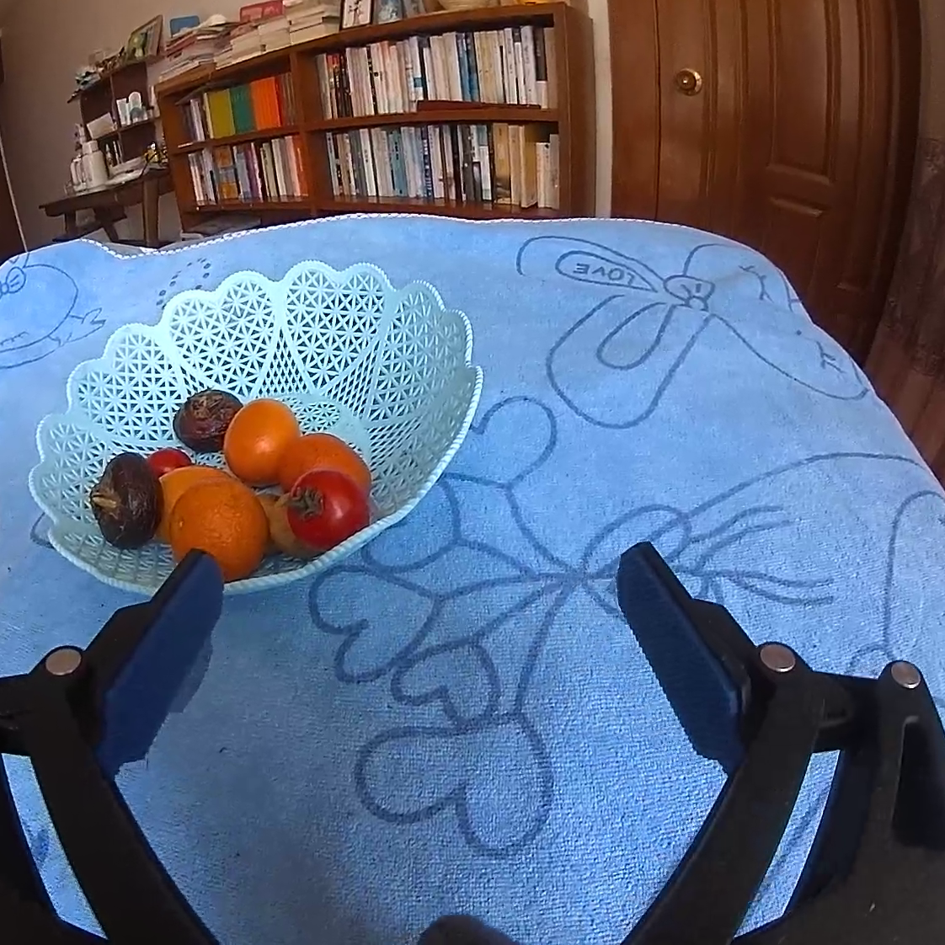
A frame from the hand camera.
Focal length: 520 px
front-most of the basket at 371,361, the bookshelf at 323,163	the basket
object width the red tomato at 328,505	2.6 cm
